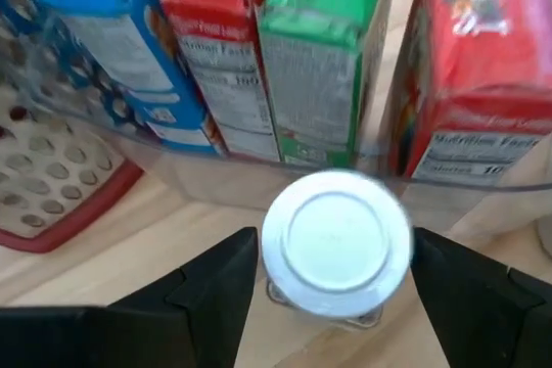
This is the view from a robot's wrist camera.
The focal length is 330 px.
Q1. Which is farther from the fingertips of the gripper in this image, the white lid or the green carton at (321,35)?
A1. green carton

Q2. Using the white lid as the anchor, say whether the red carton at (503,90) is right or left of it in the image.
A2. right

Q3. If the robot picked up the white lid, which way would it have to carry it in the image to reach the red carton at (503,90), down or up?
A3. up

